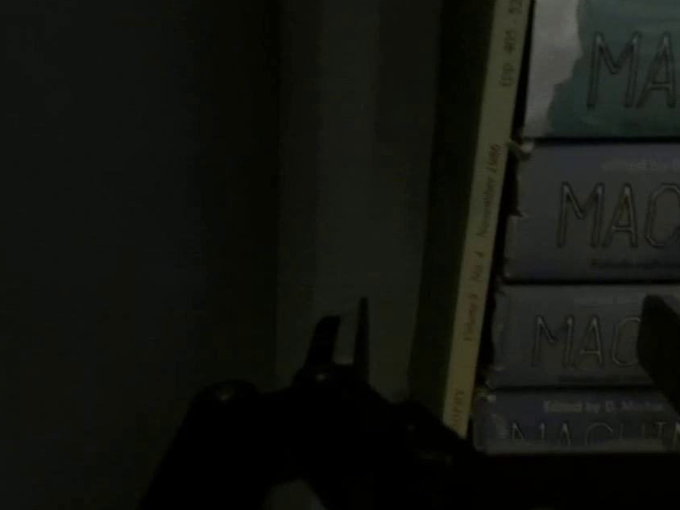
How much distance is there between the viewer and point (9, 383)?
0.105m

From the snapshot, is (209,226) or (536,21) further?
(209,226)

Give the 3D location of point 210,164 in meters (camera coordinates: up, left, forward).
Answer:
(0.033, 0.047, 0.208)

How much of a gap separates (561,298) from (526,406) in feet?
0.136

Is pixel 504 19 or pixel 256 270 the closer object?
pixel 504 19

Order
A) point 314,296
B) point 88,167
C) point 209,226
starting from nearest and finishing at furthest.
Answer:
1. point 88,167
2. point 209,226
3. point 314,296

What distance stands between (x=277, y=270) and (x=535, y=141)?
0.730ft

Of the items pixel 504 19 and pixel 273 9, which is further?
pixel 273 9

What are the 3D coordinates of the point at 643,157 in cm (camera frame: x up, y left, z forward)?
(2.7, -8.5, 14.7)

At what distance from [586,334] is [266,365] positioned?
0.213m

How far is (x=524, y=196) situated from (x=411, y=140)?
168 millimetres

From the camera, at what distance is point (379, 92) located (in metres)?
0.307

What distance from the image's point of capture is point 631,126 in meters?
0.144

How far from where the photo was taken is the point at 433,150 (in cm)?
30.6

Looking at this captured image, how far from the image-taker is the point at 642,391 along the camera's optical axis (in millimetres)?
176

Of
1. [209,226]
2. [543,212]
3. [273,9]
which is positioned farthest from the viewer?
[273,9]

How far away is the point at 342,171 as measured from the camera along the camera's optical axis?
0.324 m

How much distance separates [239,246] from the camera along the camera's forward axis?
259 millimetres

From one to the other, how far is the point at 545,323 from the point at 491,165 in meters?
0.055

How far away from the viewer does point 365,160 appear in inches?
12.59

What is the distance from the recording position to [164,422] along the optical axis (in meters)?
0.184

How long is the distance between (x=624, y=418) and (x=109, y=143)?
17.7 cm

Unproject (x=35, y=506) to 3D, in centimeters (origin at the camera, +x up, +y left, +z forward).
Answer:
(-4.9, 5.9, 11.6)
